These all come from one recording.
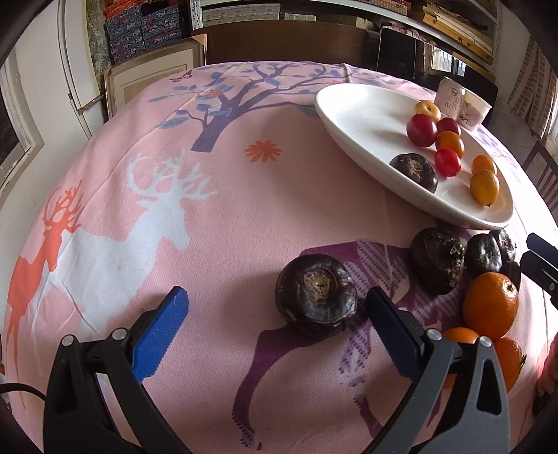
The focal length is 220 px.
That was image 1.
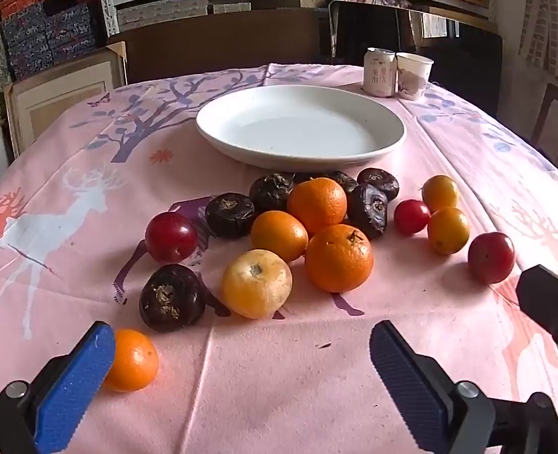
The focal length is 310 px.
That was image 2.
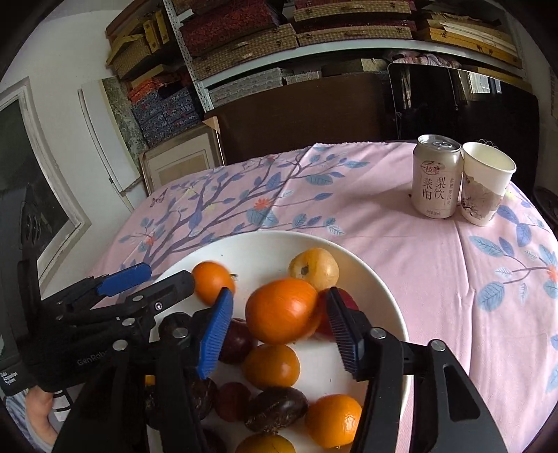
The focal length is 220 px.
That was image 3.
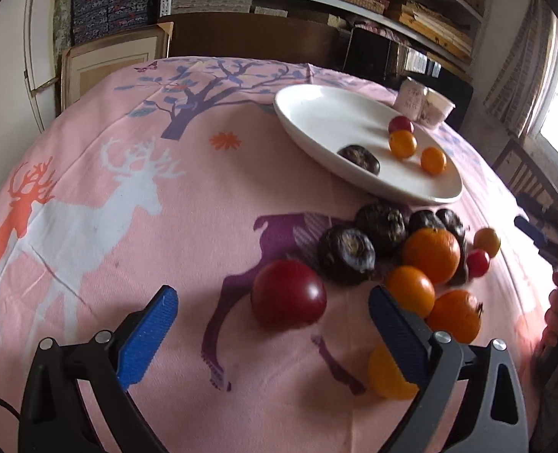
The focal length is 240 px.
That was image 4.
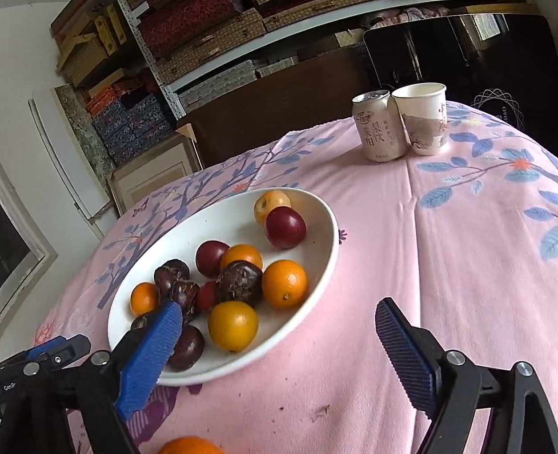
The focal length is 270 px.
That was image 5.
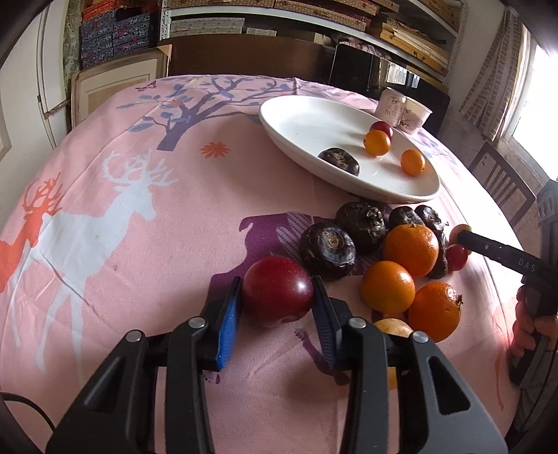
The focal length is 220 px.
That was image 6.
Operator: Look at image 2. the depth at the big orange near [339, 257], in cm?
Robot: 18.5
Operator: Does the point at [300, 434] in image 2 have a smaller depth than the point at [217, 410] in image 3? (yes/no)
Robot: No
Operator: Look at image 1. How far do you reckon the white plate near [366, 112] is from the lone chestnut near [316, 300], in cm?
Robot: 24.8
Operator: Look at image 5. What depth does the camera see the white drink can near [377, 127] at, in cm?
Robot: 32.1
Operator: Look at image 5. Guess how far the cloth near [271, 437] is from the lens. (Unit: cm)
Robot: 13.4
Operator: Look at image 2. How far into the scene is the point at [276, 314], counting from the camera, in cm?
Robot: 19.1
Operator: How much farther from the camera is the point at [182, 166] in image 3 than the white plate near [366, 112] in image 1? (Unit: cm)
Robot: 89.3
